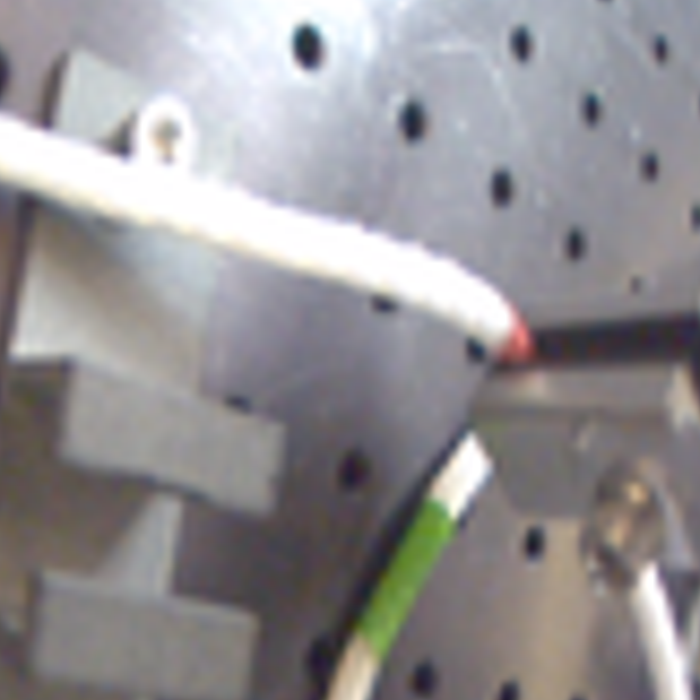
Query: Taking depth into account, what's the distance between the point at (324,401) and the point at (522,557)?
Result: Roughly 5.6 centimetres.
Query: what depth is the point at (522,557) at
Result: Its depth is about 18.1 centimetres.
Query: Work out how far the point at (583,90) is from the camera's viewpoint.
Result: Maybe 19.4 centimetres.
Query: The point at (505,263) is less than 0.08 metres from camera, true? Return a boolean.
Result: False
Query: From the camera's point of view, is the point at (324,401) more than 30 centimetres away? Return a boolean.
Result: False
